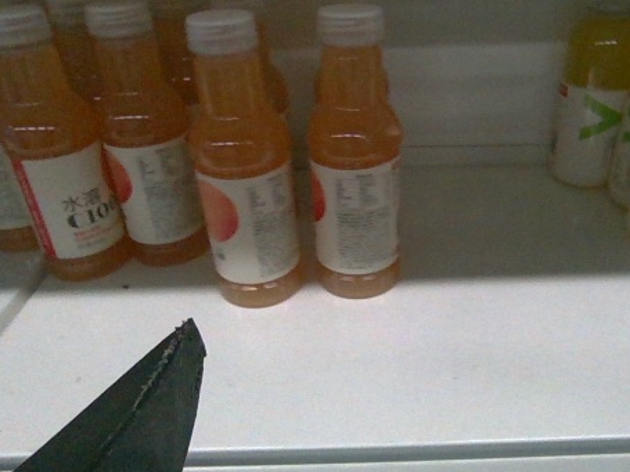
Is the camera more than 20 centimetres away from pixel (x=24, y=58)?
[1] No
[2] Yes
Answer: [2]
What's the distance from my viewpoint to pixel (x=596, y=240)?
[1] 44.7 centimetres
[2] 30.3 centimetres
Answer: [1]
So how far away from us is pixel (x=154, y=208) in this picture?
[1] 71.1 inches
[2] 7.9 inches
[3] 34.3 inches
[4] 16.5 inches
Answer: [4]
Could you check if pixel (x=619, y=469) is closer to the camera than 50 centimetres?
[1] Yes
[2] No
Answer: [1]
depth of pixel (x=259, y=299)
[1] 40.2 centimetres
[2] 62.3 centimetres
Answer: [1]
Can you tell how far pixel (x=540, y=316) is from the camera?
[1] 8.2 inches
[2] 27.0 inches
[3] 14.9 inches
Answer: [3]
